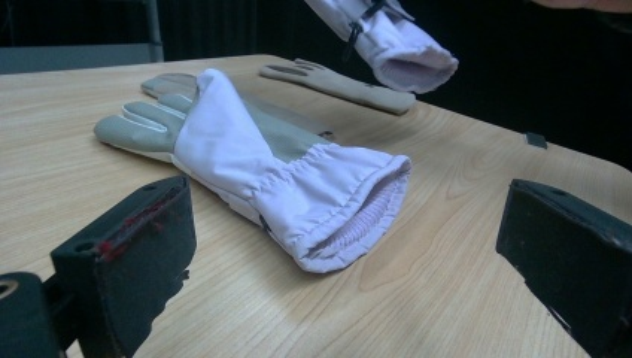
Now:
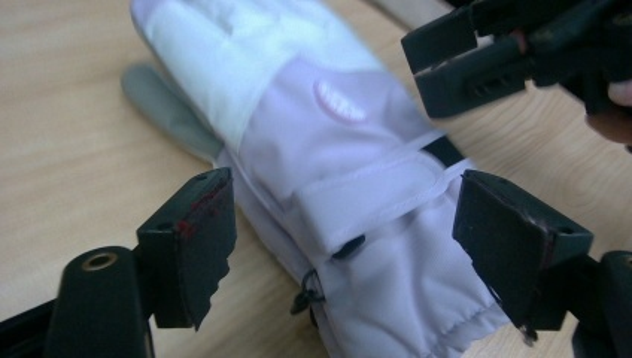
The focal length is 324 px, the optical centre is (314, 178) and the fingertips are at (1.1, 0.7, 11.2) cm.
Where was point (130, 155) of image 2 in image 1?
[98, 171]
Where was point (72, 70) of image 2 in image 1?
[49, 132]
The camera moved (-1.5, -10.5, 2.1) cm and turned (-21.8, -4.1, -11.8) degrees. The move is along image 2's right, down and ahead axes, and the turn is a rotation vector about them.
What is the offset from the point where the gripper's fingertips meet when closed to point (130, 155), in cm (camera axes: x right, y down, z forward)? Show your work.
In image 1: (98, 171)
Lens distortion: small
Without the rotation = (98, 171) rotated by (21.8, 4.1, 11.8) degrees = (128, -2)
Disparity in y = -2 - 155 = -157 px
Pixels from centre = -2 - 178 = -180 px
Depth = (focal length * move down - pixels from centre * move ahead) / disparity = (324 * (-10.5) - (-180) * 2.1) / (-157) = (-3402 - (-378)) / (-157) = -3024 / (-157) = 19.3 cm
Right of the camera = (x - centre x) * depth / focal length = (130 - 314) * 19.3 / 324 = -11.0 cm
Down from the camera = (y - centre y) * depth / focal length = (155 - 178) * 19.3 / 324 = -1.4 cm
From the fingertips = (right, down, depth) - fingertips = (-11.0, -1.4, 19.3) - (1.1, 0.7, 11.2) = (-12.1, -2.1, 8.1) cm
Is that point where the fingertips would close? no
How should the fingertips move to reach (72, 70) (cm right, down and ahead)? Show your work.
In image 1: (49, 132)
Lens distortion: small
Without the rotation = (49, 132) rotated by (21.8, 4.1, 11.8) degrees = (74, -62)
Disparity in y = -62 - 70 = -132 px
Pixels from centre = -62 - 178 = -240 px
Depth = (focal length * move down - pixels from centre * move ahead) / disparity = (324 * (-10.5) - (-240) * 2.1) / (-132) = (-3402 - (-504)) / (-132) = -2898 / (-132) = 22.0 cm
Right of the camera ≈ -16.7 cm
Down from the camera ≈ -7.4 cm
From the fingertips = (right, down, depth) - fingertips = (-16.7, -7.4, 22.0) - (1.1, 0.7, 11.2) = (-17.8, -8.1, 10.8) cm
Is that point where the fingertips would close? no
